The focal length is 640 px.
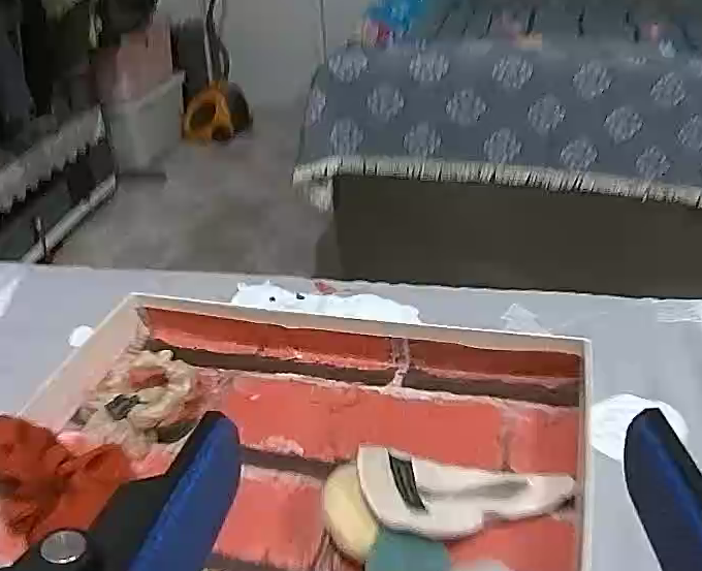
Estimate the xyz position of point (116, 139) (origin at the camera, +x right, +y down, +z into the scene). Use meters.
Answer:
(-1.080, -0.645, 2.717)

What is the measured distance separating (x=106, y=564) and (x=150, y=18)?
9.101ft

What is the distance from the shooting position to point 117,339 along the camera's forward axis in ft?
1.479

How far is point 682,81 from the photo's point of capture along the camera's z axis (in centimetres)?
121.1

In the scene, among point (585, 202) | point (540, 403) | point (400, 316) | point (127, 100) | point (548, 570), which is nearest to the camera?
point (548, 570)

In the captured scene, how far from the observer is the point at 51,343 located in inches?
18.72

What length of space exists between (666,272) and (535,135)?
0.506 m

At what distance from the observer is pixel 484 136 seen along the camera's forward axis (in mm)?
1371

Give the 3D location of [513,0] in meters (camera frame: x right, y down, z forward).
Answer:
(0.727, -1.315, 2.667)

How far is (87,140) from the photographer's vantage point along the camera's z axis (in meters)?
2.410

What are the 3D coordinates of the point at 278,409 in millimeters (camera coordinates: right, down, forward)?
(-46, 77, 394)

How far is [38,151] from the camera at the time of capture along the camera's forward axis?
2.094 m

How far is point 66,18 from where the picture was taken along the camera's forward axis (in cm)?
193.2

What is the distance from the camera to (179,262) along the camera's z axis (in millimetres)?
2111

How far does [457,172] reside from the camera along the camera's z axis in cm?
142.6

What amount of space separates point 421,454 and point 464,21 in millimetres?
2448

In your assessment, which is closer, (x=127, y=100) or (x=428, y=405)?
(x=428, y=405)

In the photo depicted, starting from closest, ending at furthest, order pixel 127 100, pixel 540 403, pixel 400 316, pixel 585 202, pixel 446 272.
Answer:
pixel 540 403 → pixel 400 316 → pixel 585 202 → pixel 446 272 → pixel 127 100

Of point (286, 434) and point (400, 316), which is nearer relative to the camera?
point (286, 434)

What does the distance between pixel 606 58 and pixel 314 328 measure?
113.5 centimetres

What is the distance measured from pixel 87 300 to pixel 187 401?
179 millimetres

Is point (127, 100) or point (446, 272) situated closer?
point (446, 272)

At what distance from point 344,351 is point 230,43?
3312 millimetres
